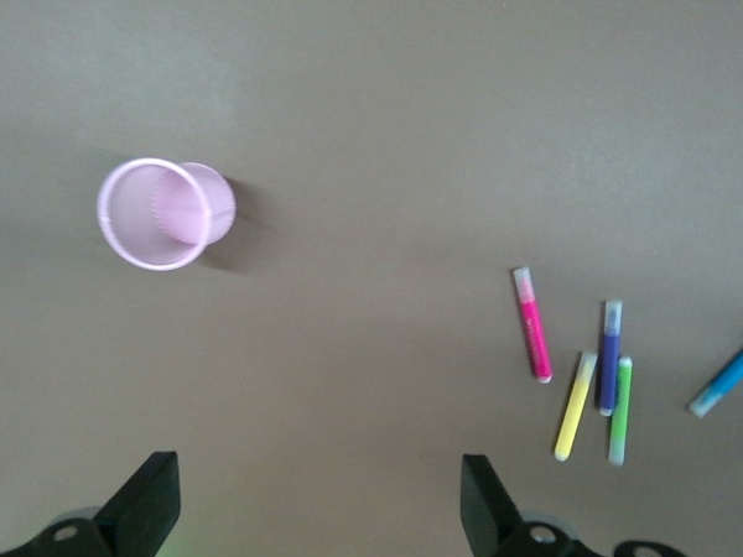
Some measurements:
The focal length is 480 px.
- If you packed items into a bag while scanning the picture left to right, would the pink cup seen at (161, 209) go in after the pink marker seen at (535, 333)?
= no
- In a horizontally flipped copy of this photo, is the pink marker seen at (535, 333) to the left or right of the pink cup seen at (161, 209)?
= left
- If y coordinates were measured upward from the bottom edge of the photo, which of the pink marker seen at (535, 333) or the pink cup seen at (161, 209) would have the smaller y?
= the pink marker
